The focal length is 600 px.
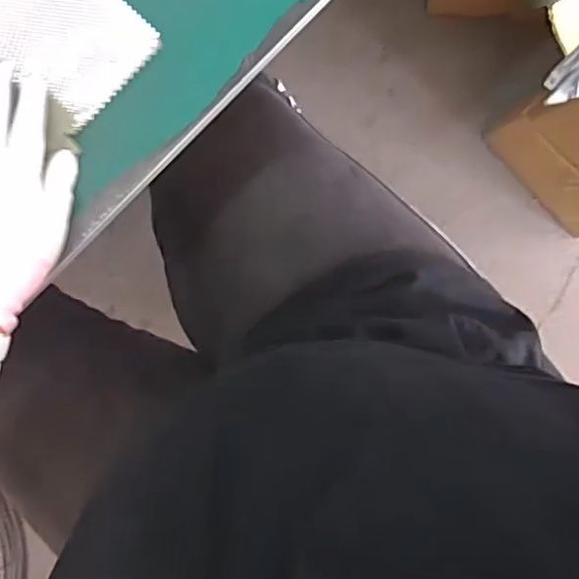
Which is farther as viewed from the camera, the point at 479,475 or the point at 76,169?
the point at 76,169

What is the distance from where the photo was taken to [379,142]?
3.766 ft

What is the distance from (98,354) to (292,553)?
1.063ft

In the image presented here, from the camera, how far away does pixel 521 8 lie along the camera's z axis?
1.04 meters

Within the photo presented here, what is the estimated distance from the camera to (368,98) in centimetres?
113.8

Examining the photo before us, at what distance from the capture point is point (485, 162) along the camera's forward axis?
116.4 centimetres

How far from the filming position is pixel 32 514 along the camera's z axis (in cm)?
50.3

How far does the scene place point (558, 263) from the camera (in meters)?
1.18

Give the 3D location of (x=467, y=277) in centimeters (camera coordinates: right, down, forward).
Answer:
(15.5, -1.6, 58.8)

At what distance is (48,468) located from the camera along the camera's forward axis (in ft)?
1.68

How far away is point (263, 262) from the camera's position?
56.7cm

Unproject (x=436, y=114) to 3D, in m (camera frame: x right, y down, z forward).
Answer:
(0.266, -0.330, 1.149)

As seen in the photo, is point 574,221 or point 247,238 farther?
point 574,221

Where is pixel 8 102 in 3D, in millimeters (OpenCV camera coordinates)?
(-198, -131, 385)

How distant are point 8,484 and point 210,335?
226 millimetres

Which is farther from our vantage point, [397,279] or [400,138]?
[400,138]

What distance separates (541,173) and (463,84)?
223 mm

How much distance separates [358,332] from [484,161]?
77.1 centimetres

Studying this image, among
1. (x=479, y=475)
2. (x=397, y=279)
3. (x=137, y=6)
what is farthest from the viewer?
(x=397, y=279)

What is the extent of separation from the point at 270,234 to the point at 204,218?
0.07 metres

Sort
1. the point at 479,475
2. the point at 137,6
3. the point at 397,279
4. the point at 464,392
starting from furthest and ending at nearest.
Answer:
the point at 397,279 > the point at 137,6 > the point at 464,392 > the point at 479,475

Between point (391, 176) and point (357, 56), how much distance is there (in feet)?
0.77

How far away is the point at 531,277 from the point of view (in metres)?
1.19
